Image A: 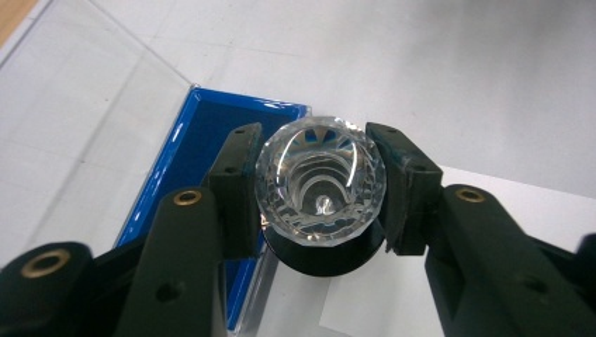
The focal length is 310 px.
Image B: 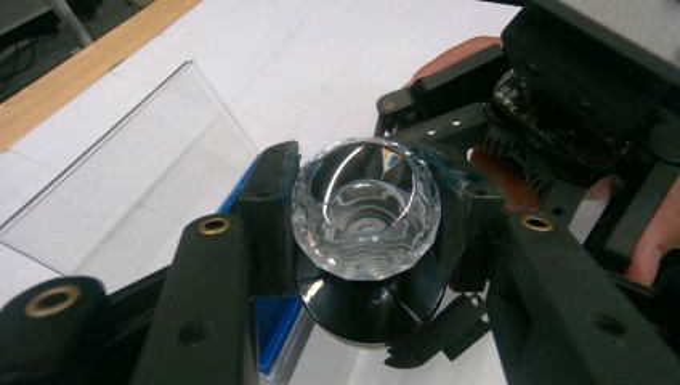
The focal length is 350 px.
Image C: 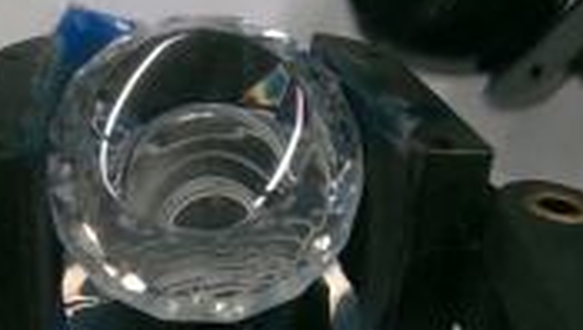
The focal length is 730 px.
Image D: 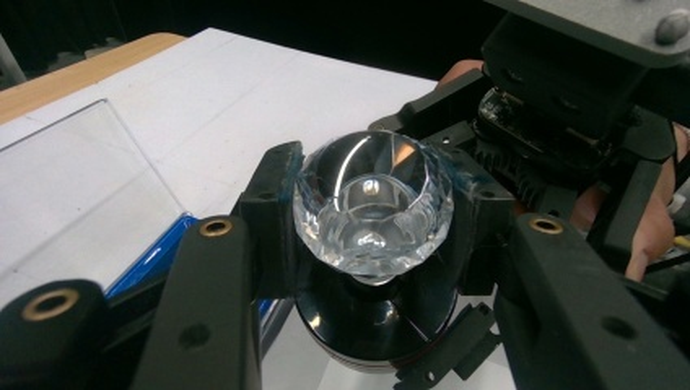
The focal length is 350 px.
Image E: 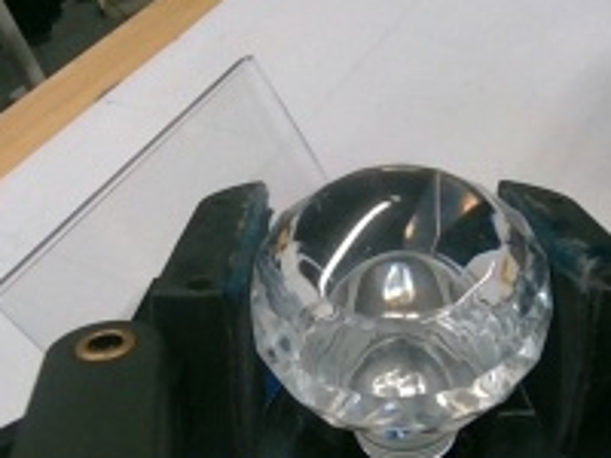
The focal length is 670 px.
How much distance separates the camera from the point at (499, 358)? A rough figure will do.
3 inches
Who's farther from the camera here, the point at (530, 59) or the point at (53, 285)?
the point at (530, 59)
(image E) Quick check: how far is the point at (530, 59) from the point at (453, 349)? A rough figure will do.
14 inches
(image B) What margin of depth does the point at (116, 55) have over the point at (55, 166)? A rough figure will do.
5 inches
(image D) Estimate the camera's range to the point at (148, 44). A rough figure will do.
20 inches
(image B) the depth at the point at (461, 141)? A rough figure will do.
6 inches
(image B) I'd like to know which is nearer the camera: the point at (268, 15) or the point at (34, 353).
the point at (34, 353)
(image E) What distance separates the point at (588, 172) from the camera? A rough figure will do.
13 inches
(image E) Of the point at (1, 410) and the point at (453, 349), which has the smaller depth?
the point at (453, 349)
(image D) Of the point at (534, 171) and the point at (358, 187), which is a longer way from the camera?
the point at (534, 171)
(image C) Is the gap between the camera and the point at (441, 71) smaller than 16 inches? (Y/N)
Y
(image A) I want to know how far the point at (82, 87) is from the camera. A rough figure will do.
10 inches
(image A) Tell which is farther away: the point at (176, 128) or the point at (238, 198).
the point at (176, 128)
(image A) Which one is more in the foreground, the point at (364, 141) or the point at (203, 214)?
the point at (203, 214)
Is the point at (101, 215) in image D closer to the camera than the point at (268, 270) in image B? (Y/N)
N
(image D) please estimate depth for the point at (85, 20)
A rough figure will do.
71 inches
